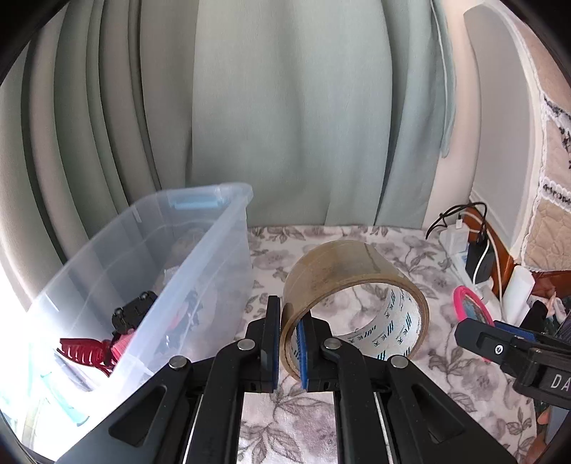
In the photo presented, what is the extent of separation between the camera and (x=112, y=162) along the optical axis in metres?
0.31

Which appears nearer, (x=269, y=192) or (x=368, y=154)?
(x=368, y=154)

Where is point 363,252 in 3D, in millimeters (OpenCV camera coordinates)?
(45, 4, 117)

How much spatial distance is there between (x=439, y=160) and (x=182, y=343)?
0.53 m

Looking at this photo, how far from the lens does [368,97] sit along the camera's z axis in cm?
26.8

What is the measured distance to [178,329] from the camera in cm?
15.1

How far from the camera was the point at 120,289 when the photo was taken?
0.26m

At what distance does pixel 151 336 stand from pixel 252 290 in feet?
0.81

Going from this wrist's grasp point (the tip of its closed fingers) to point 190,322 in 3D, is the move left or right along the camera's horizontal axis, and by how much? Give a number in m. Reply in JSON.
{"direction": "left", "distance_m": 0.081}

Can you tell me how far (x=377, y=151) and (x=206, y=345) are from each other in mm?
382

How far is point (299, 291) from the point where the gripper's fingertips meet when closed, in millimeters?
28

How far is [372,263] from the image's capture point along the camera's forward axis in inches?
4.02

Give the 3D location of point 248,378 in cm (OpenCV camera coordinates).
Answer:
(-1.3, 4.8, 6.7)

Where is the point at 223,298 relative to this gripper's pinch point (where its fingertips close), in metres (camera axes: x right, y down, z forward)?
(-0.069, 0.026, 0.108)

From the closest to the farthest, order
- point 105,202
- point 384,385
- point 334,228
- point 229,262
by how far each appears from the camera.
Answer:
point 384,385, point 229,262, point 105,202, point 334,228

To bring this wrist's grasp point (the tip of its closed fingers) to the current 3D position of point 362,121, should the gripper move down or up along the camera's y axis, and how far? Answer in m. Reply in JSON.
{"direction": "up", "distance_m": 0.236}

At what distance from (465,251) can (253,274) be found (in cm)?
41.1

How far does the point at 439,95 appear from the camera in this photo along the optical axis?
24.3cm

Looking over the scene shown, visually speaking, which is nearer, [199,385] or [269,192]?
[199,385]

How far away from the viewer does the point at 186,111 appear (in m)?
0.33

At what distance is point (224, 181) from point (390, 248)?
36.1 centimetres

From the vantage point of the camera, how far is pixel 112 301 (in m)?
0.23

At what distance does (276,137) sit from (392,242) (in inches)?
12.13

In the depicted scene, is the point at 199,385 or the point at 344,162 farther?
the point at 344,162

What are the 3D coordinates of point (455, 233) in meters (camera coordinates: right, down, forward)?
(0.315, -0.022, 0.311)

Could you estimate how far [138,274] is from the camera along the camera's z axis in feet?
0.98

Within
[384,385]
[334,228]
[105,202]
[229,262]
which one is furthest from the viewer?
[334,228]
